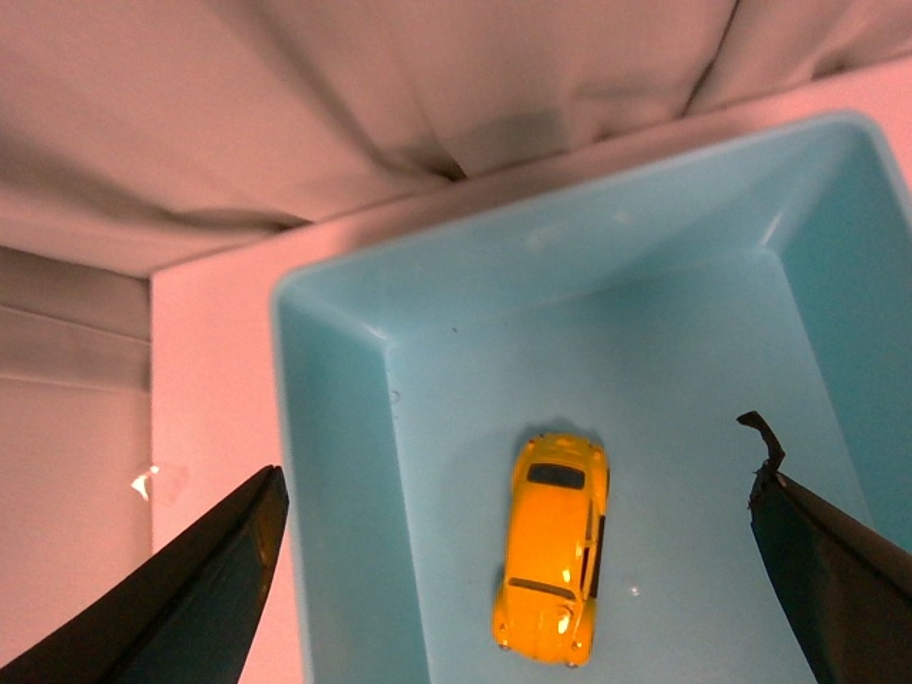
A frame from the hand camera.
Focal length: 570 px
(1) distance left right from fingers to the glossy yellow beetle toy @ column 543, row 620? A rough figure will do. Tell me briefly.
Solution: Probably 3 centimeters right.
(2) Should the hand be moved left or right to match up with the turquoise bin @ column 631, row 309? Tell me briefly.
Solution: Going by the photo, right.
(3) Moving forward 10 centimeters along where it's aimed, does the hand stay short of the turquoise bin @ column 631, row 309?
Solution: Yes.
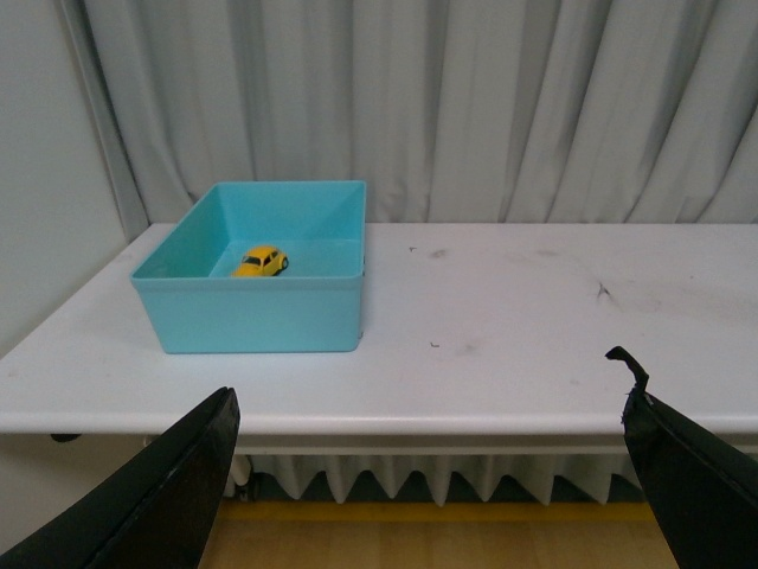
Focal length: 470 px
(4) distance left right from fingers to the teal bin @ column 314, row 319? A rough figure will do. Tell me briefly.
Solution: Probably 7 centimeters left.
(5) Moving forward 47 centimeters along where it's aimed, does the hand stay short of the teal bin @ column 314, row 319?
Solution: No.
